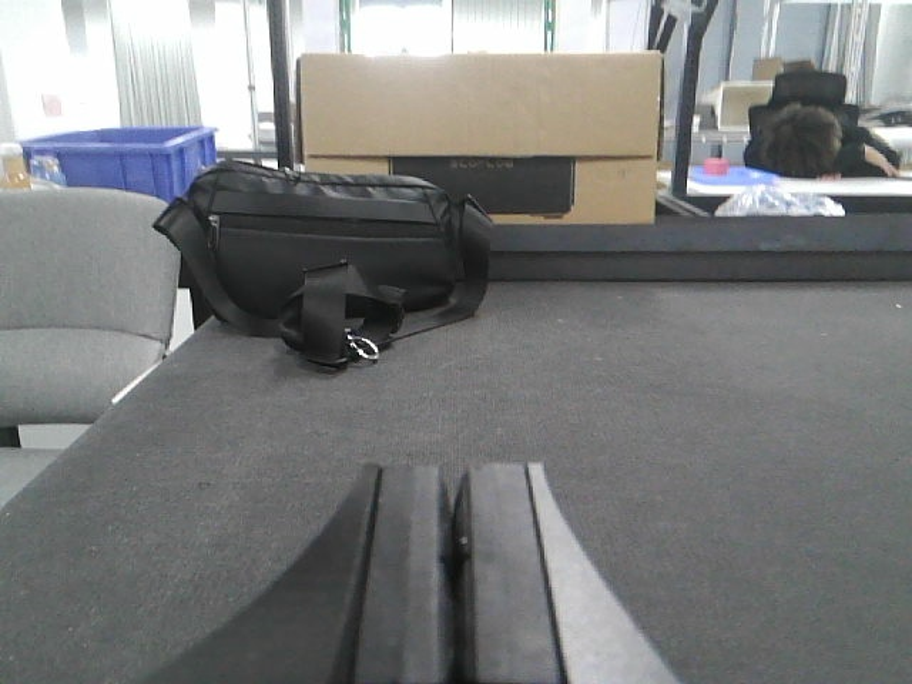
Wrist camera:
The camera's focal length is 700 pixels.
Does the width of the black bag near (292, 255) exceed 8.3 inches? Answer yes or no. yes
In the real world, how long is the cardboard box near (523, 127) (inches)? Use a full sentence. Taking its longest dimension, the cardboard box near (523, 127) measures about 17.3 inches.
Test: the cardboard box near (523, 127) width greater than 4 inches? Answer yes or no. yes
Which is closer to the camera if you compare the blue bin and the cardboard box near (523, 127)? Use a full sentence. Comparing the blue bin and the cardboard box near (523, 127), the smaller distance from the camera belongs to the cardboard box.
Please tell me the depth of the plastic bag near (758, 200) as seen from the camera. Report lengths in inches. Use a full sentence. In camera coordinates, the plastic bag near (758, 200) has a depth of 61.1 inches.
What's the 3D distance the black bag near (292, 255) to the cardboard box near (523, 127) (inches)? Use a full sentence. The distance separating the black bag near (292, 255) and the cardboard box near (523, 127) is roughly 13.2 inches.
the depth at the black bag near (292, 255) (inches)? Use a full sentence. Measured from the camera, the black bag near (292, 255) is 29.1 inches away.
